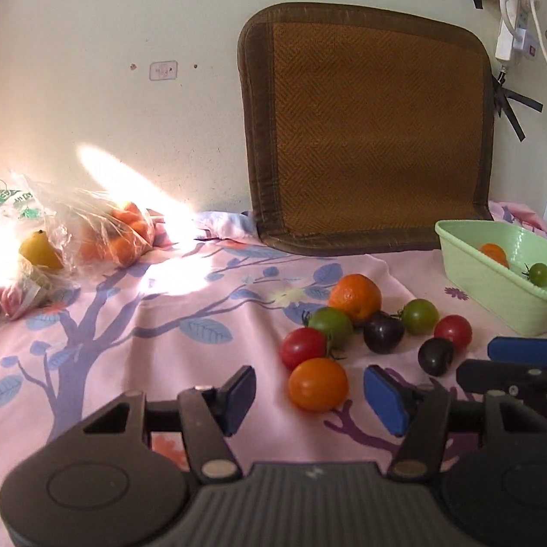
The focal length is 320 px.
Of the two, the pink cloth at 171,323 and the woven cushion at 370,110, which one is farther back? woven cushion
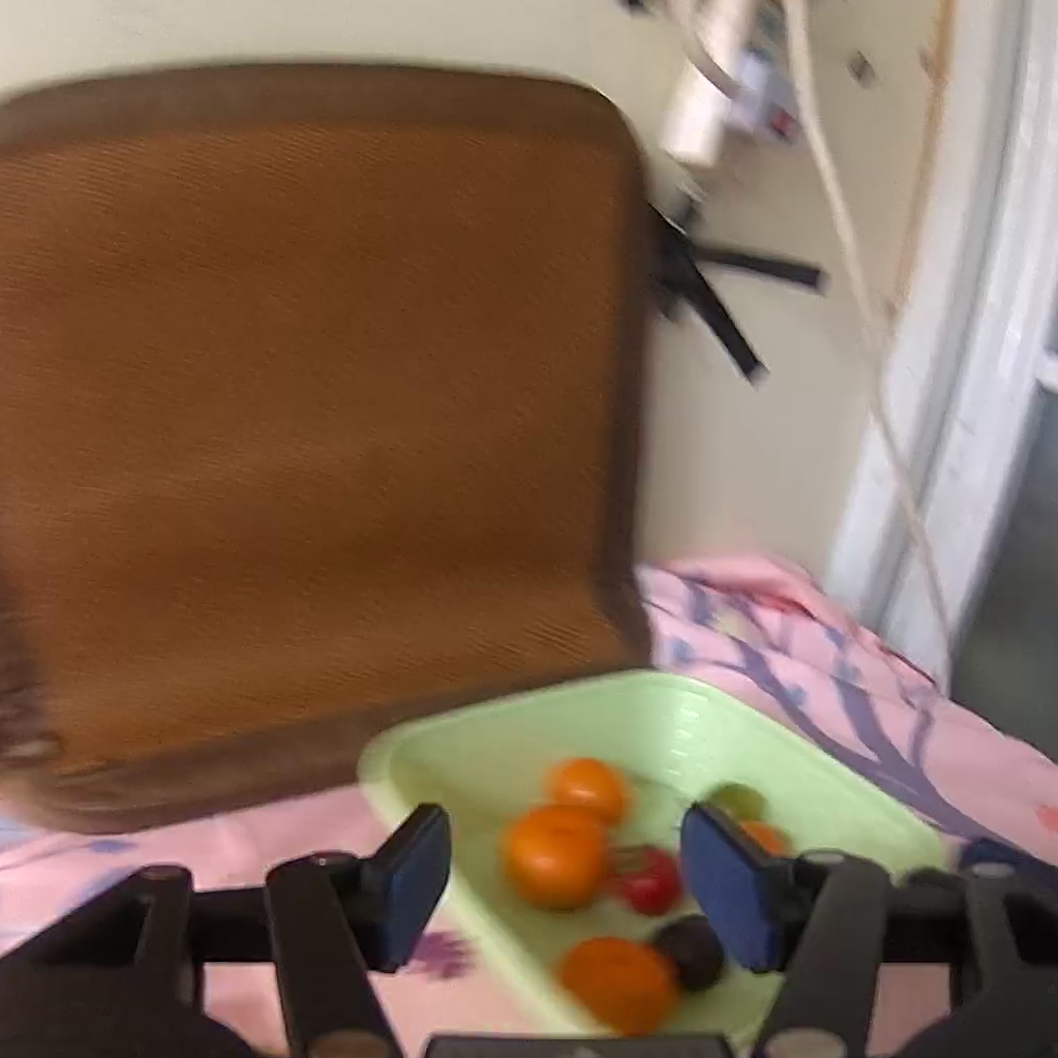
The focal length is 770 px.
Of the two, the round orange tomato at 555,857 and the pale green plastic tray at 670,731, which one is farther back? pale green plastic tray
